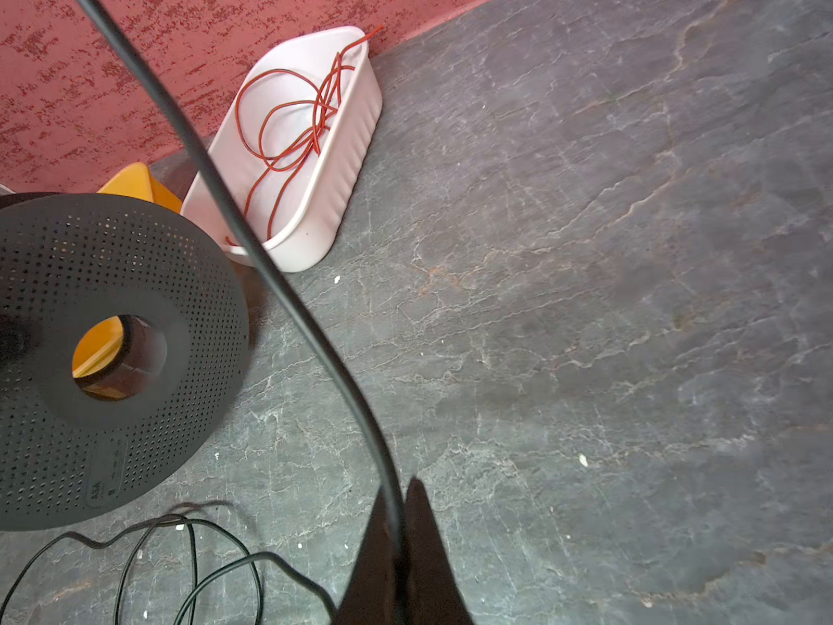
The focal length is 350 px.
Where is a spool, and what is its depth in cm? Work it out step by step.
Pixel: (37, 302)
Opposite edges: (74, 194), (74, 523)
Apparent size = 523 − 194 = 329 px
Physical size ≈ 19.2 cm
Depth = focal length × physical size / apparent size = 350 × 19.2 / 329 = 20.4 cm
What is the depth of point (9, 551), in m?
0.378
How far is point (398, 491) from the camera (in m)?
0.088
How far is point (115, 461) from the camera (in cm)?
23.6
